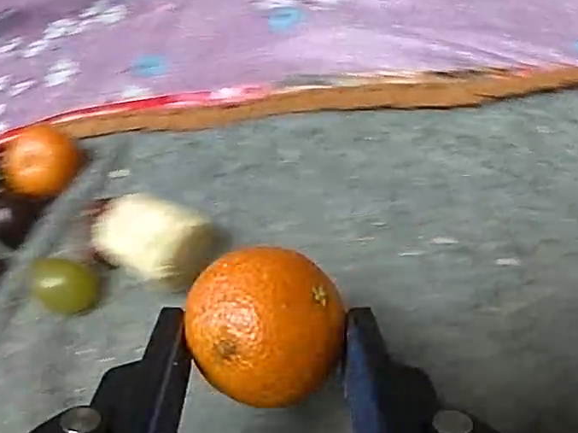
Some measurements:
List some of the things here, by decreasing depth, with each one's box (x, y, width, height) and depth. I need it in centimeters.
green grape: [32, 257, 68, 58], 18.8 cm
peeled banana piece: [92, 193, 127, 96], 17.5 cm

